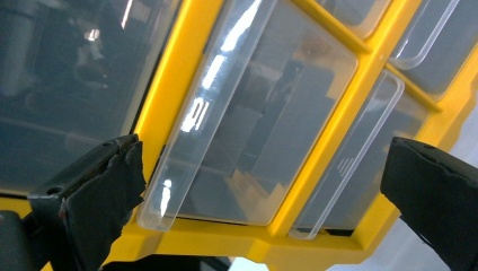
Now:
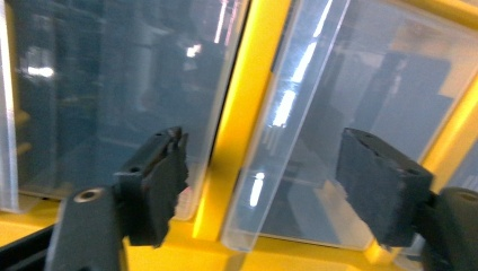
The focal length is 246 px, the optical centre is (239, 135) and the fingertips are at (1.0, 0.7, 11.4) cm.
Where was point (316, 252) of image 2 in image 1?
[227, 229]
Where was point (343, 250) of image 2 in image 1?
[250, 226]
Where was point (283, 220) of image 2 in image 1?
[196, 203]
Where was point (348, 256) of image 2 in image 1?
[255, 231]
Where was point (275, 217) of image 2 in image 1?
[190, 201]
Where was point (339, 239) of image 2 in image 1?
[246, 218]
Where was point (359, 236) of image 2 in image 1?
[262, 214]
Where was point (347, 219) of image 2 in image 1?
[253, 201]
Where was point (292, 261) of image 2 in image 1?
[206, 238]
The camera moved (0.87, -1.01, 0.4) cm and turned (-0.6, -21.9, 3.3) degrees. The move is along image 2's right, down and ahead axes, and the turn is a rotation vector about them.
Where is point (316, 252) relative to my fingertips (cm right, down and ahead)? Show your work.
Match in image 1: (227, 229)
Lens distortion: small
Corrected for the turn = (227, 229) rotated by (0.6, 21.9, -3.3) degrees = (330, 229)
Shift in y = 229 - 252 = -23 px
Pixels from centre = 229 - 135 = 94 px
Depth = (focal length × move down - pixels from centre × move ahead) / shift = (246 × (-1.01) - 94 × 0.4) / (-23) = (-248.46 - 37.6) / (-23) = -286.06 / (-23) = 12.4 cm
Right of the camera = (x - centre x) × depth / focal length = (316 - 239) × 12.4 / 246 = 3.9 cm
Down from the camera = (y - centre y) × depth / focal length = (252 - 135) × 12.4 / 246 = 5.9 cm
Offset = (right, down, depth) - fingertips = (3.9, 5.9, 12.4) - (1.0, 0.7, 11.4) = (2.9, 5.2, 1.0) cm
Between the fingers? no
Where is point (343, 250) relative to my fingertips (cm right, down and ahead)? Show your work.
Match in image 1: (250, 226)
Lens distortion: small
Corrected for the turn = (250, 226) rotated by (0.6, 21.9, -3.3) degrees = (357, 228)
Shift in y = 228 - 250 = -22 px
Pixels from centre = 228 - 135 = 93 px
Depth = (focal length × move down - pixels from centre × move ahead) / shift = (246 × (-1.01) - 93 × 0.4) / (-22) = (-248.46 - 37.2) / (-22) = -285.66 / (-22) = 13.0 cm
Right of the camera = (x - centre x) × depth / focal length = (343 - 239) × 13.0 / 246 = 5.5 cm
Down from the camera = (y - centre y) × depth / focal length = (250 - 135) × 13.0 / 246 = 6.1 cm
Offset = (right, down, depth) - fingertips = (5.5, 6.1, 13.0) - (1.0, 0.7, 11.4) = (4.5, 5.4, 1.6) cm
Between the fingers? no
